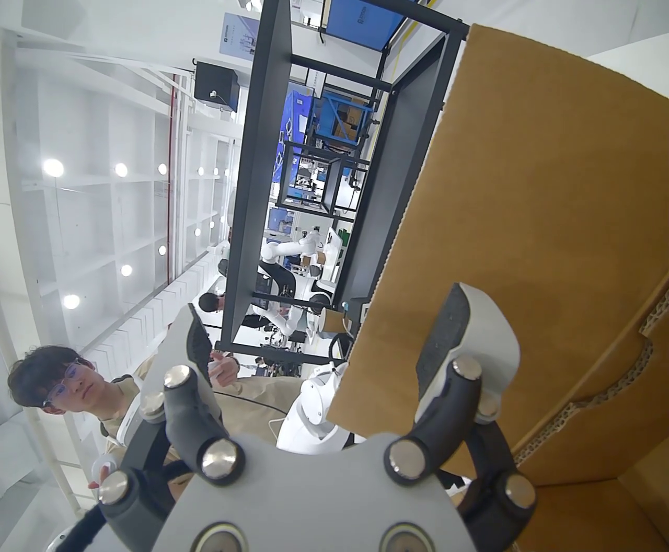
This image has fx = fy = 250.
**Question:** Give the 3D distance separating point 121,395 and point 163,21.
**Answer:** 151.4 inches

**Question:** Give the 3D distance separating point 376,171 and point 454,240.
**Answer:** 27.7 inches

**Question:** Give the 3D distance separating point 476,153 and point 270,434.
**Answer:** 34.8 inches

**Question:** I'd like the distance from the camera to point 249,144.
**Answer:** About 19.0 inches from the camera.

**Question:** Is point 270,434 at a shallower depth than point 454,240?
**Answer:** no

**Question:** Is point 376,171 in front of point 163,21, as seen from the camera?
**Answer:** yes

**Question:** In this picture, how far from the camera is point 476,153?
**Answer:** Depth: 3.7 inches.

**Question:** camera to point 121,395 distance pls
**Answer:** It's roughly 30.0 inches from the lens.

